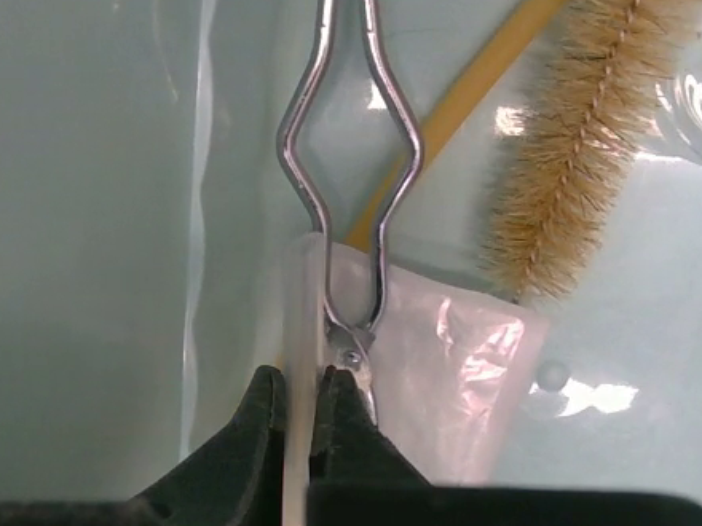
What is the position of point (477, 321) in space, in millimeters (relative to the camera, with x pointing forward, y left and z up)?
(177, -32, -15)

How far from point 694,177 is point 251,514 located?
0.14 metres

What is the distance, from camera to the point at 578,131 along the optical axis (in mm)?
159

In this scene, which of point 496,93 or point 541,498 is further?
point 496,93

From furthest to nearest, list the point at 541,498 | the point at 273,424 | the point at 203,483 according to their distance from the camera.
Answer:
1. the point at 273,424
2. the point at 203,483
3. the point at 541,498

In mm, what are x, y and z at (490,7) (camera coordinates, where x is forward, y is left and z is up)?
(164, -32, 59)

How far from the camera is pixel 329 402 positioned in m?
0.12

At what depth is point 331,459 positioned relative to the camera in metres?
0.09

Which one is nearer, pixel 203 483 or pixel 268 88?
pixel 203 483

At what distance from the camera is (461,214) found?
0.18 meters

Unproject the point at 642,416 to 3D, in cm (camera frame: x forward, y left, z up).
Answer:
(18.7, -7.9, -4.2)

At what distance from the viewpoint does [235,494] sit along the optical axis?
0.08m

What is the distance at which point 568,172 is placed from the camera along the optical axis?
0.533 ft

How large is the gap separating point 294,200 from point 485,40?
60mm

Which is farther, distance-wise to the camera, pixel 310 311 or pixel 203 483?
pixel 310 311

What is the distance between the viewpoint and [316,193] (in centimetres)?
17.6

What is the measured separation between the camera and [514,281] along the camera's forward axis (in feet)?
0.57

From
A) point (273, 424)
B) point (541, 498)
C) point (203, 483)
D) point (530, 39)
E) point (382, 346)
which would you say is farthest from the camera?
point (382, 346)

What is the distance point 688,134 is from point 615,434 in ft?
0.27

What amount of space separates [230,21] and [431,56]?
0.159 ft

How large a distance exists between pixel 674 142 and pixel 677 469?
0.09m

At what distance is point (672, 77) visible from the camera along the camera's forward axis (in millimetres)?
154

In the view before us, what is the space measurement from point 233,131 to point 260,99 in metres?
0.01
